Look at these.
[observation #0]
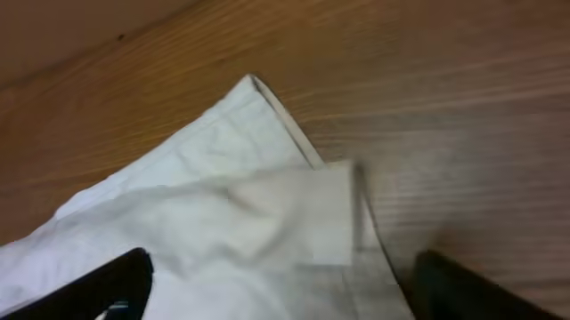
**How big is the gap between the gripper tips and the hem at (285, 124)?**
About 14.2 cm.

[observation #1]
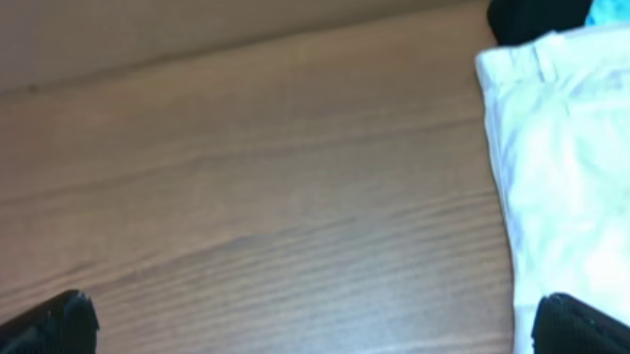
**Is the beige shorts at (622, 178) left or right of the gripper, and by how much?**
About 25.1 cm right, I think.

